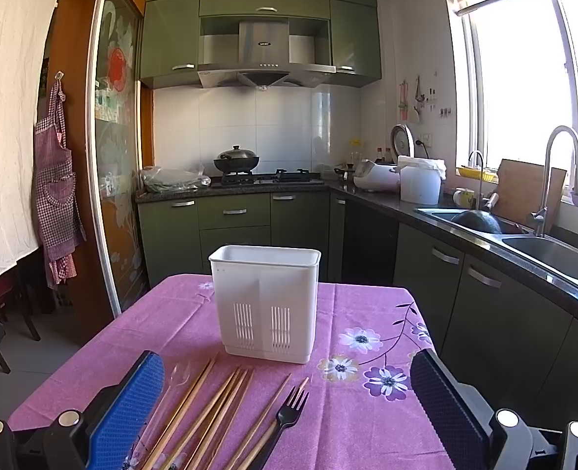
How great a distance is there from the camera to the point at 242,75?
6.276ft

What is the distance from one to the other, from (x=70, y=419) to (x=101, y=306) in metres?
1.609

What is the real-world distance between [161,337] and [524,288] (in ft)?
2.560

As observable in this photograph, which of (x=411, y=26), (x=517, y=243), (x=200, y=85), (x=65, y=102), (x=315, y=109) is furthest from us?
(x=315, y=109)

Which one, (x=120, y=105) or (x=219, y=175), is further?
(x=219, y=175)

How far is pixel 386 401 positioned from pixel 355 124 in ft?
8.184

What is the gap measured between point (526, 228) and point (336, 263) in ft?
4.001

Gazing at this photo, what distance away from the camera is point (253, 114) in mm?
2308

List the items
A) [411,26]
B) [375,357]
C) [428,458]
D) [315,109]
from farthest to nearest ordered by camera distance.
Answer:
[315,109], [411,26], [375,357], [428,458]

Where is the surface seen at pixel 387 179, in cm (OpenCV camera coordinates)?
(54.1, -31.3, 159.8)

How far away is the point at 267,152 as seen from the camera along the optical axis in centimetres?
239.9

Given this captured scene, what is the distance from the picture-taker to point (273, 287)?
14.92 inches

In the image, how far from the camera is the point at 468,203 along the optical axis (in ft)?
4.194

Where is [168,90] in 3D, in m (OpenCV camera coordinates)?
(-0.948, -1.193, 2.113)

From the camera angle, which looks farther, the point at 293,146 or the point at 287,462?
the point at 293,146

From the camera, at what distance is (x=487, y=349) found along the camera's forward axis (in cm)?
65.7

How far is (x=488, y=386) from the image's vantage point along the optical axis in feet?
2.054

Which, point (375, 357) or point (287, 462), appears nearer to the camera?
point (287, 462)

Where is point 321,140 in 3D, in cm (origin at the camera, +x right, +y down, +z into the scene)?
(27.4, -80.0, 246.4)

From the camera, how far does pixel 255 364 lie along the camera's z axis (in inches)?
16.18

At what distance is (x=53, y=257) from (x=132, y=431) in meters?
1.484

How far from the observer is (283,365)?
0.408 m

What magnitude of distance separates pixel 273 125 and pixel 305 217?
2.890 feet
